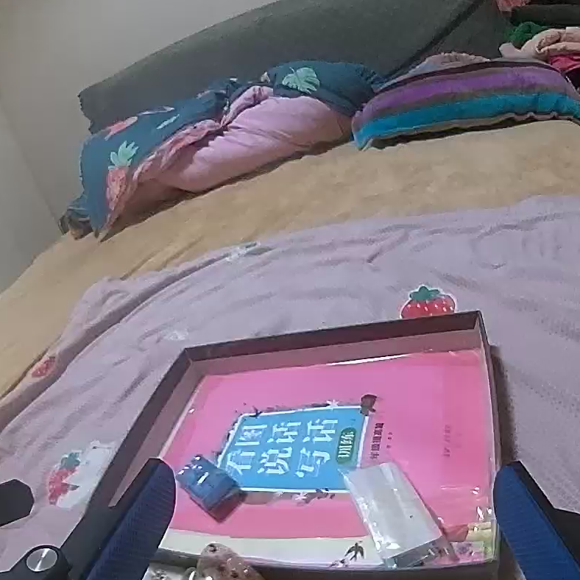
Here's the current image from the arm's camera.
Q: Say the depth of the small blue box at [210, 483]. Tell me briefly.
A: I'd estimate 12.6 inches.
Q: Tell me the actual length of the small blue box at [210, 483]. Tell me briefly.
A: I make the small blue box at [210, 483] about 2.0 inches.
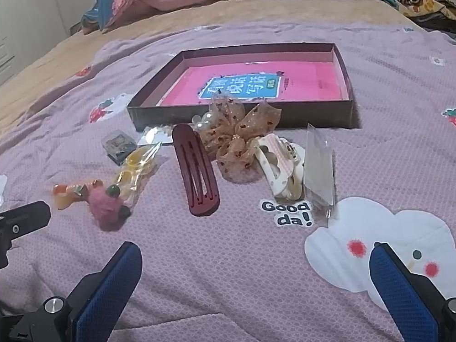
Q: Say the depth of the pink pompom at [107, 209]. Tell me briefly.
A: I'd estimate 9.5 inches.
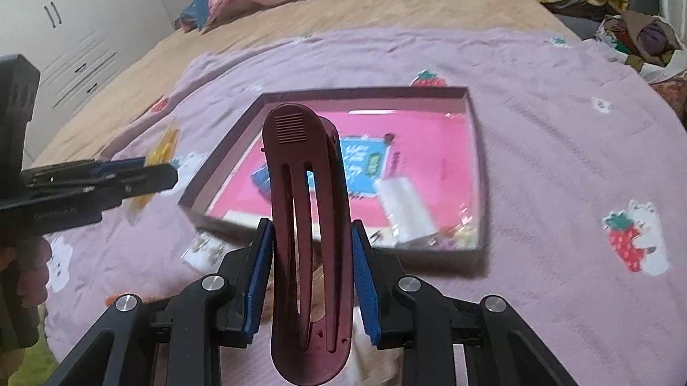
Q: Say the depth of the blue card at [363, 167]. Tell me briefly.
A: I'd estimate 12.6 inches.
